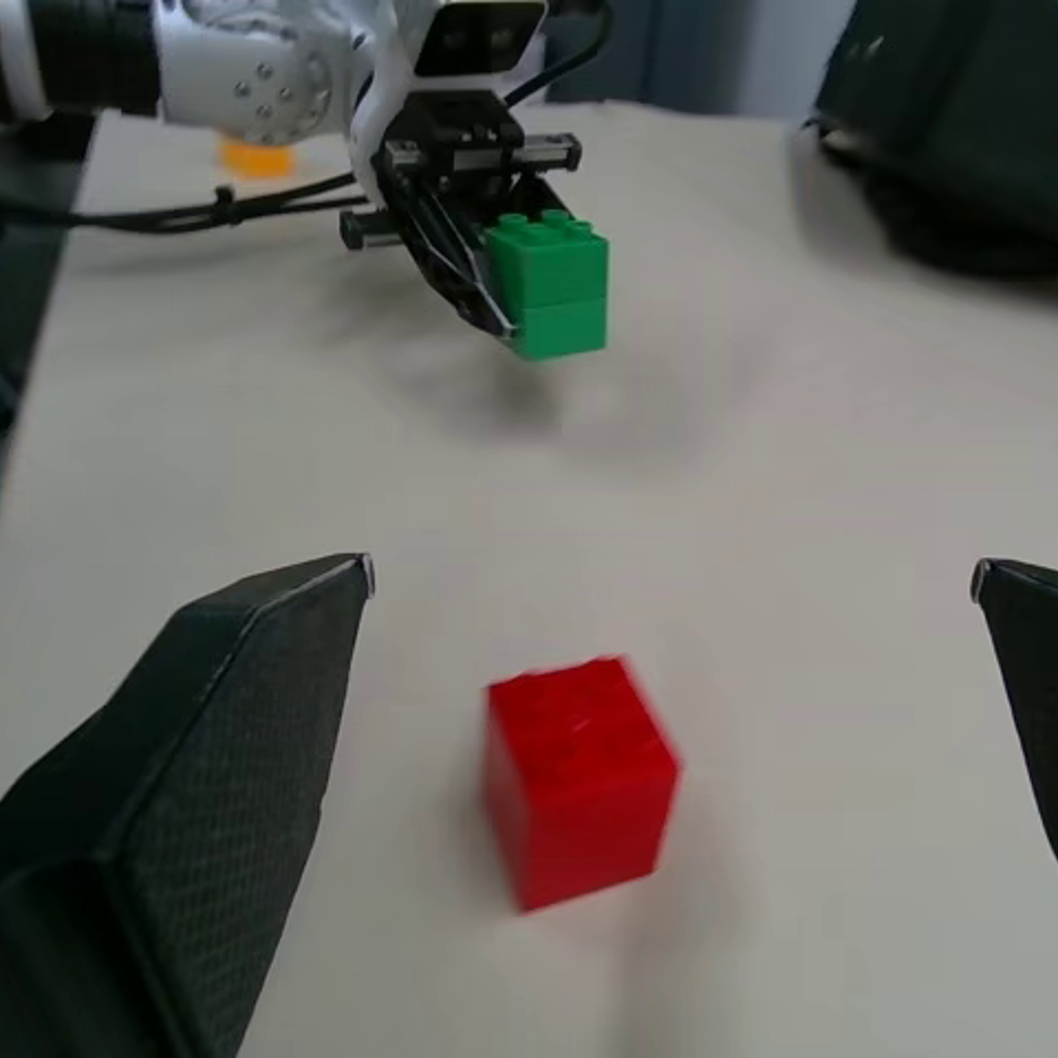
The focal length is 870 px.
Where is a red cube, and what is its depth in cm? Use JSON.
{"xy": [580, 770], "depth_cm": 16.3}
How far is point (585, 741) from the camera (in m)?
0.167
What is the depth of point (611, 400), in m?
0.352
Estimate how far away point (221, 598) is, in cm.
7.5
